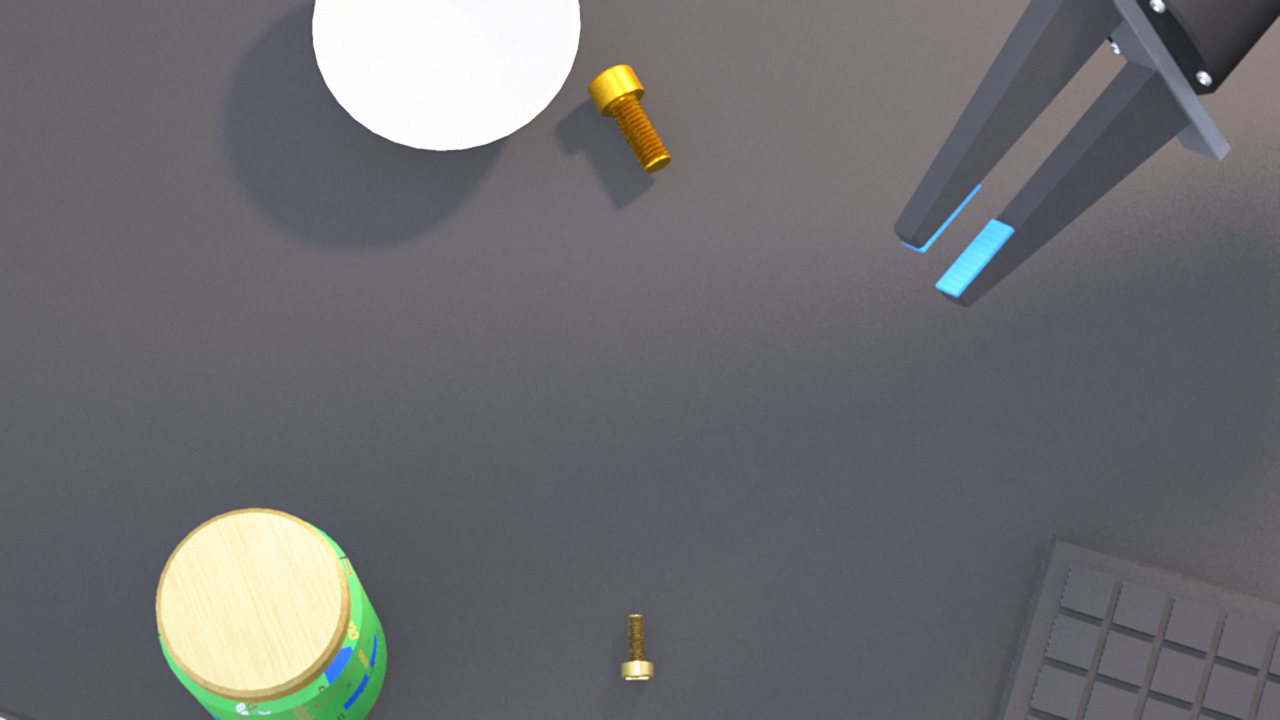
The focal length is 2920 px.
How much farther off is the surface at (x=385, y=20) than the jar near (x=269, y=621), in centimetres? By about 17.1 centimeters.
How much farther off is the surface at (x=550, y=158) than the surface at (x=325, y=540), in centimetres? By about 15.1 centimeters.
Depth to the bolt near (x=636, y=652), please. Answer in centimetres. I'd estimate 104.0 centimeters.
